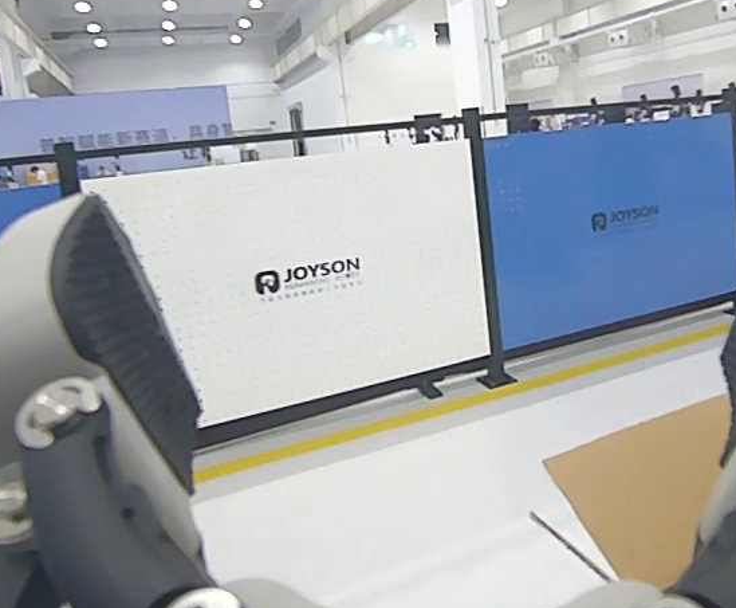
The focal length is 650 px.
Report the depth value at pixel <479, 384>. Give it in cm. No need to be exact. Looks like 275cm.
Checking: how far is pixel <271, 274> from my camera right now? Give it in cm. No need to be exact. Pixel <271, 274> sits about 243cm away.
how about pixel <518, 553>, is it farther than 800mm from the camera Yes
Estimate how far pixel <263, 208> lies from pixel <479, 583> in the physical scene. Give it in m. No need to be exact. ~1.43m
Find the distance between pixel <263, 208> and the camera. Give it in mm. The camera is 2368mm from pixel <263, 208>.
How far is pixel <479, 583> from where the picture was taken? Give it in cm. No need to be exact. Somewhere near 161cm.
